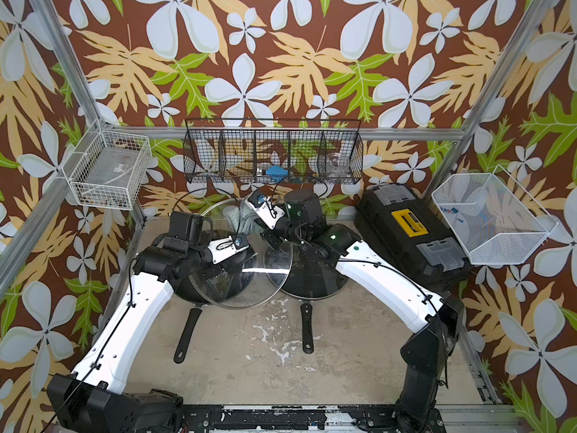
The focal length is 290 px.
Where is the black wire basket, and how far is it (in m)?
(311, 151), 0.989 m
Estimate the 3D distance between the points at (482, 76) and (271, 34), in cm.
62.3
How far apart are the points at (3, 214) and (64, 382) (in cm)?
42.5
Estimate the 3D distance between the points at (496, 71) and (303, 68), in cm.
54.3
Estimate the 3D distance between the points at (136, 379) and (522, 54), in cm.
137.5
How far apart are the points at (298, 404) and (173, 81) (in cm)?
98.5
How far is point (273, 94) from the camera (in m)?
0.874
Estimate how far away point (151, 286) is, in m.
0.479
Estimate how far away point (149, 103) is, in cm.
89.4
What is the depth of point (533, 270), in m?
0.712
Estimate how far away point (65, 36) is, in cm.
75.4
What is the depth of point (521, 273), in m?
0.752
